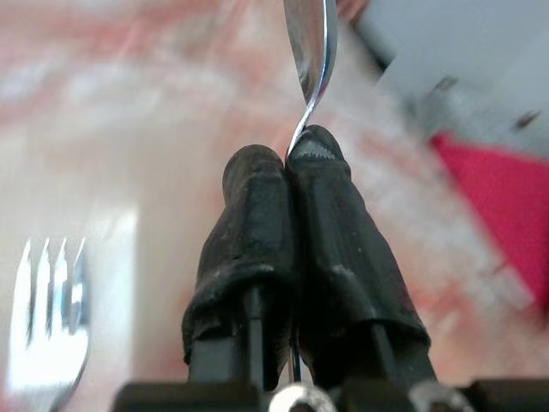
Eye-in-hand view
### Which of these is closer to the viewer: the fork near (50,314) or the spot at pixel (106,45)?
the fork near (50,314)

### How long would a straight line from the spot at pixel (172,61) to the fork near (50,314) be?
roughly 22.4 centimetres

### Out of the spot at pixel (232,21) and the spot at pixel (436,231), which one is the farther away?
the spot at pixel (232,21)

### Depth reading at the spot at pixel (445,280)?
roughly 23.1 centimetres

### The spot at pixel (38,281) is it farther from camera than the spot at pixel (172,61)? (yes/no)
no

